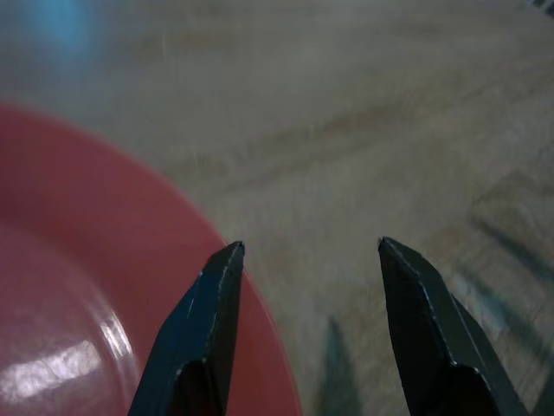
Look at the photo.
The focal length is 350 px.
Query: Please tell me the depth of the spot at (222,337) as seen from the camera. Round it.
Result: Roughly 7 cm.
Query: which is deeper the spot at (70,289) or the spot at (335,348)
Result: The spot at (335,348) lies farther out.
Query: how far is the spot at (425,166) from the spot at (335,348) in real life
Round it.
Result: It comes to 15 cm.
